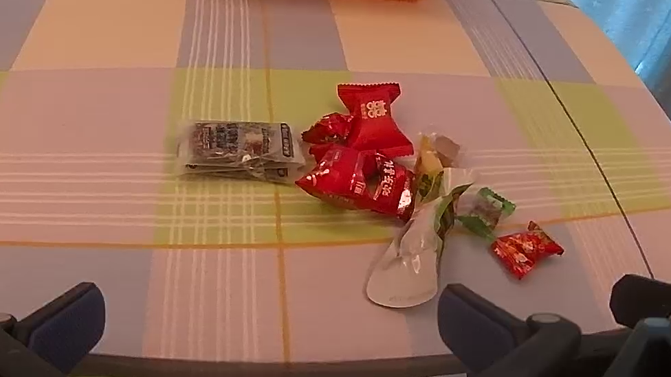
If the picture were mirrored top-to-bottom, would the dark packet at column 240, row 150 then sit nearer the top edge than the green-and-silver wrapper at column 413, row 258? No
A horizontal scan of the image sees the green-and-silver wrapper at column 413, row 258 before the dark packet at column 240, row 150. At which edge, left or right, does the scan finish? Left
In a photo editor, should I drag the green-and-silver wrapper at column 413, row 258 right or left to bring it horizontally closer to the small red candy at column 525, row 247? Right
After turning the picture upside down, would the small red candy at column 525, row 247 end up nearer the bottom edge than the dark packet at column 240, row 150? No
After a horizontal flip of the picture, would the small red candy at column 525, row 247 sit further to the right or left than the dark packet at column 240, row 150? Left
